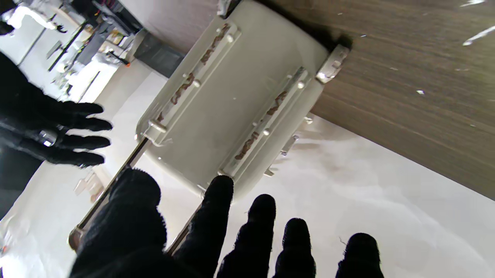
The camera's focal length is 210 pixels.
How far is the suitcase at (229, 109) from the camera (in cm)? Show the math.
True size: about 24.4 cm
Edges: (179, 181), (291, 22)
Size in the image = sqrt((291 - 179)^2 + (181 - 22)^2) = 194 px
Distance = focal length * true size / size in the image = 210 * 24.4 / 194 = 26.4 cm
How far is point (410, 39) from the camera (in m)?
0.21
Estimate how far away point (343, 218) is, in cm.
41.6
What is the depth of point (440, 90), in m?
0.24
